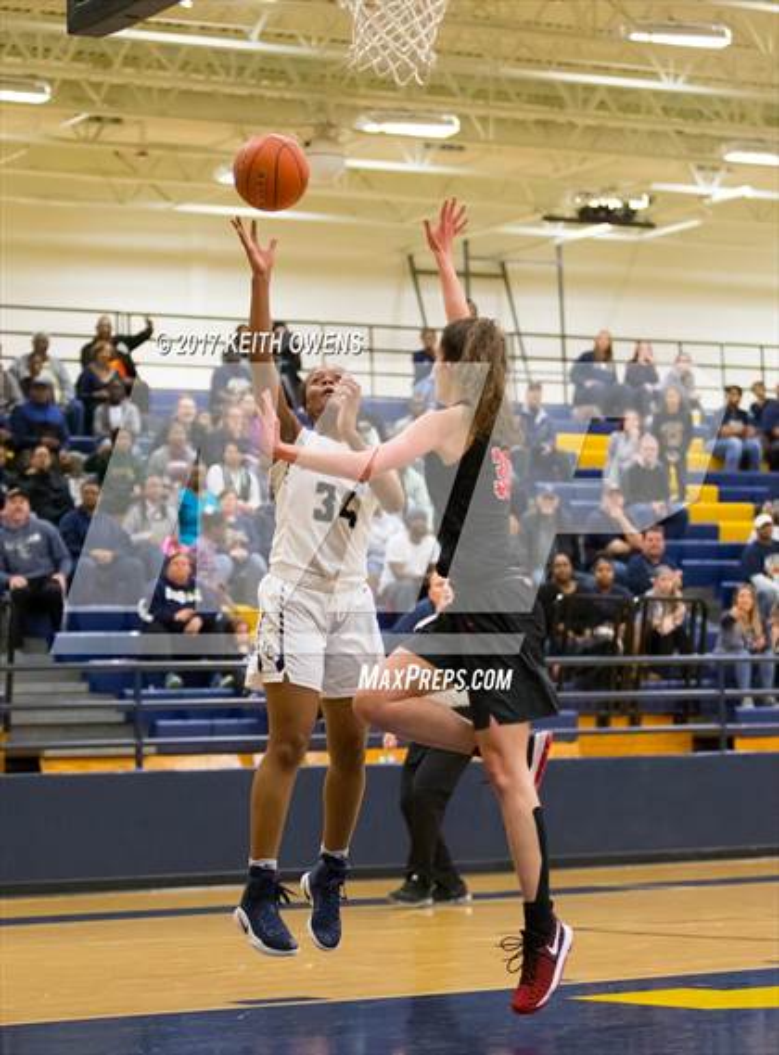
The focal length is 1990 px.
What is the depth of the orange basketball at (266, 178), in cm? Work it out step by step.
Endpoints: (271, 133), (271, 213)
True span ≈ 28.6 cm
Apparent span = 213 − 133 = 80 px
Distance = focal length × true span ÷ apparent span = 1990 × 28.6 ÷ 80 = 711.4 cm
